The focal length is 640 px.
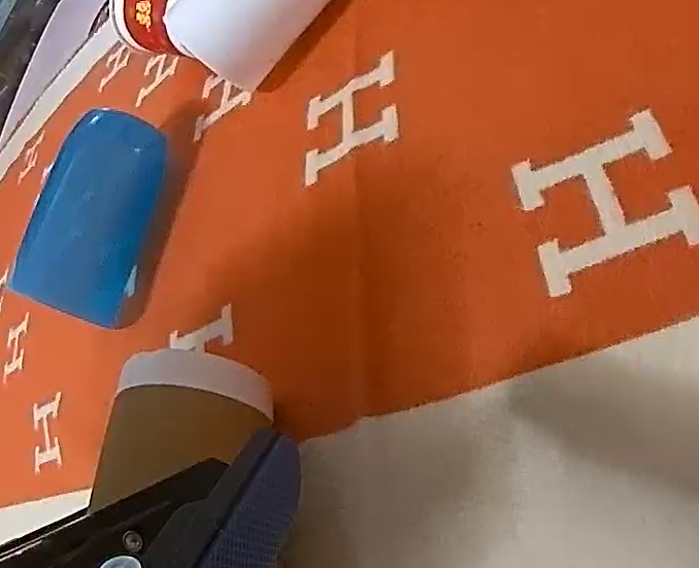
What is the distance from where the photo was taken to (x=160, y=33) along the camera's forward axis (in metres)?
0.319

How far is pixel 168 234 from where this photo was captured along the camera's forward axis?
1.040ft

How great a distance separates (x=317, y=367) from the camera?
0.708 ft

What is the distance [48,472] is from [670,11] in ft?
1.299

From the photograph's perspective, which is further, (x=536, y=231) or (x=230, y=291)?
(x=230, y=291)

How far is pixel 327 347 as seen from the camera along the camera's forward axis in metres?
0.215

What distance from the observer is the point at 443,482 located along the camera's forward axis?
169 mm

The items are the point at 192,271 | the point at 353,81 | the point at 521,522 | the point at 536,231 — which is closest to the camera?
the point at 521,522

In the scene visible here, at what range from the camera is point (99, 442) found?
310mm

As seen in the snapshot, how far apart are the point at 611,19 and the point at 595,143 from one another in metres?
0.048

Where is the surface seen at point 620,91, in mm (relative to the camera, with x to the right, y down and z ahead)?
(78, -58, 168)

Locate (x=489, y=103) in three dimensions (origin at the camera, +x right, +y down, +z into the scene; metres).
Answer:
(0.045, -0.060, 0.201)

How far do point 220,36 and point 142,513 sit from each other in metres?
0.200

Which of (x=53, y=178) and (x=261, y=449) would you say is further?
(x=53, y=178)

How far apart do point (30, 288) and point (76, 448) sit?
0.317 feet

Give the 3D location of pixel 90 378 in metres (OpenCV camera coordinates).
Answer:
(-0.150, 0.052, 0.336)

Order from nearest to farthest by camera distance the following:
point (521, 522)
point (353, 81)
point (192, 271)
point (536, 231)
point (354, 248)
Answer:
1. point (521, 522)
2. point (536, 231)
3. point (354, 248)
4. point (353, 81)
5. point (192, 271)

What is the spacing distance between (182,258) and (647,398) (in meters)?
0.225

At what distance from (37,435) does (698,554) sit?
0.388m

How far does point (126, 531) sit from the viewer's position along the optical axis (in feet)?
0.467

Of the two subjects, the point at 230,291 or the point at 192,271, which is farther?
the point at 192,271

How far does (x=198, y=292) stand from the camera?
28.1 centimetres

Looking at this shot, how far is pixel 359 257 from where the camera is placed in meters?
0.218
